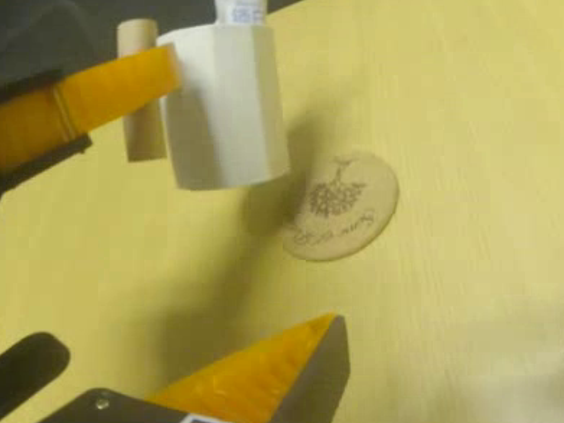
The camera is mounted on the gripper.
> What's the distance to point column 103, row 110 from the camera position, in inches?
The camera sees point column 103, row 110 at a depth of 8.4 inches.
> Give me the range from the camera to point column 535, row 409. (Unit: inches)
The z-distance from the camera to point column 535, row 409 is 6.9 inches.
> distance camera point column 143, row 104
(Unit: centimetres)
The range from the camera to point column 143, row 104 is 23.3 centimetres.
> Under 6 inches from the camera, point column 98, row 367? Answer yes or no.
no
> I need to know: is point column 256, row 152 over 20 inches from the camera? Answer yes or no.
no
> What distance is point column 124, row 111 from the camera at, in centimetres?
Point column 124, row 111 is at a depth of 22.5 centimetres.
